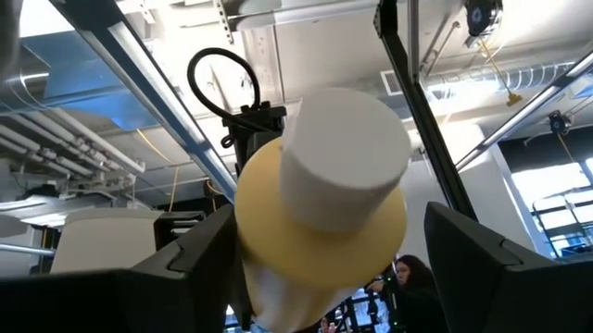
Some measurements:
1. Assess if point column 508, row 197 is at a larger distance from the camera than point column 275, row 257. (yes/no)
yes
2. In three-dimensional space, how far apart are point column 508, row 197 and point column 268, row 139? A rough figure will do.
4.3 m
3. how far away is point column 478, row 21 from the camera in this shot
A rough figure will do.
2.3 m
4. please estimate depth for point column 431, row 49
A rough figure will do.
2.8 m
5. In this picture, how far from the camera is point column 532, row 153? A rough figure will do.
4.4 m
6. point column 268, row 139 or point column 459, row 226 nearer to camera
point column 459, row 226
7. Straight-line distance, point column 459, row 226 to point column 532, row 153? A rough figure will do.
5.5 m
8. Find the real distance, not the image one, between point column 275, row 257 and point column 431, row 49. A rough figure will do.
3.2 m
